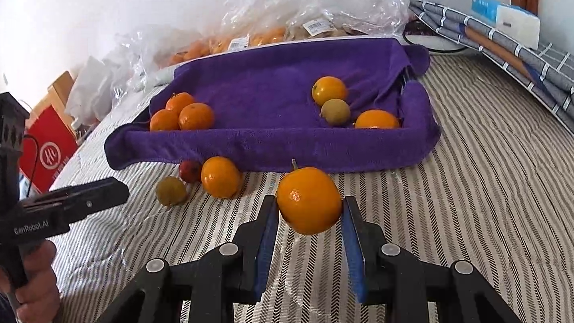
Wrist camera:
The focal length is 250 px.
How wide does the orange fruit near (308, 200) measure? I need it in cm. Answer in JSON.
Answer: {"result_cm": 2.8}
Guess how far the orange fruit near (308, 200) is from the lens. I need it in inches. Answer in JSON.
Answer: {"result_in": 4.2}
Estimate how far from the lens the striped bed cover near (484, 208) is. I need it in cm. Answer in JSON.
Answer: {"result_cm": 13.7}
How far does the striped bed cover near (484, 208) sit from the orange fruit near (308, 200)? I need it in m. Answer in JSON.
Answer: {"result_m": 0.129}
